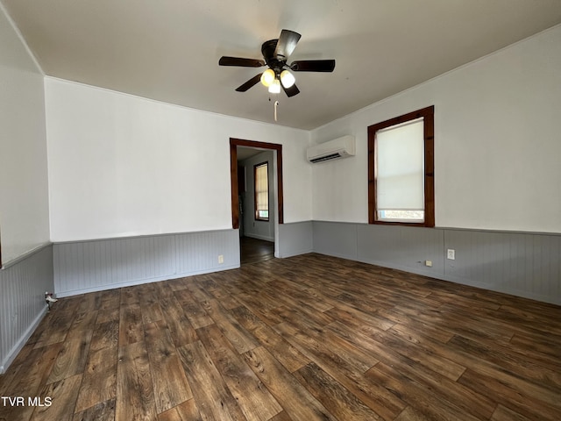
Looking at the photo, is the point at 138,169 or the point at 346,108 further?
the point at 346,108

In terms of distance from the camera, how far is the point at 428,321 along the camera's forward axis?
6.93 ft

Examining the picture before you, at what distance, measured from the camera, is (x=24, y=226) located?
2102mm

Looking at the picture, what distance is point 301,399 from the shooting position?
130 cm

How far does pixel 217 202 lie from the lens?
13.3 ft

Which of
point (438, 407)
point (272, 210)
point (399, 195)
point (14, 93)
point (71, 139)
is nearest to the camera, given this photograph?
point (438, 407)

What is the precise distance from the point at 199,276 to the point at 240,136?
2.69 meters

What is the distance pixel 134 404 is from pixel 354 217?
400cm

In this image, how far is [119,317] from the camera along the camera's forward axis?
92.4 inches

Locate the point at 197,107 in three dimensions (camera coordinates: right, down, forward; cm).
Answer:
(-142, -176, 376)

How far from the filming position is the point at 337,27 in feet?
6.84

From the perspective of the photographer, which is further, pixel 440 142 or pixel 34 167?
pixel 440 142

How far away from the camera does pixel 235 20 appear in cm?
199

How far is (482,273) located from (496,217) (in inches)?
28.3

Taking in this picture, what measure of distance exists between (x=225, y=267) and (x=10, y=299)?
2586mm

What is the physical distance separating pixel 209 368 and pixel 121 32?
120 inches

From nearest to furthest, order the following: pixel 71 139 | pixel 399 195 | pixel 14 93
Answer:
pixel 14 93
pixel 71 139
pixel 399 195

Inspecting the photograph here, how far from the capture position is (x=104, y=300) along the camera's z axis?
109 inches

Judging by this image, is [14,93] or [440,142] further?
[440,142]

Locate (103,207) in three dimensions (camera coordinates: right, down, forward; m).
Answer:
(-2.51, -0.04, 3.12)

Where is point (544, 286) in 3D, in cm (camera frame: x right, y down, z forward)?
(288, 83, 239)

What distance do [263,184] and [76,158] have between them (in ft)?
15.3

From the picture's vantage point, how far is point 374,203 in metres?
4.01
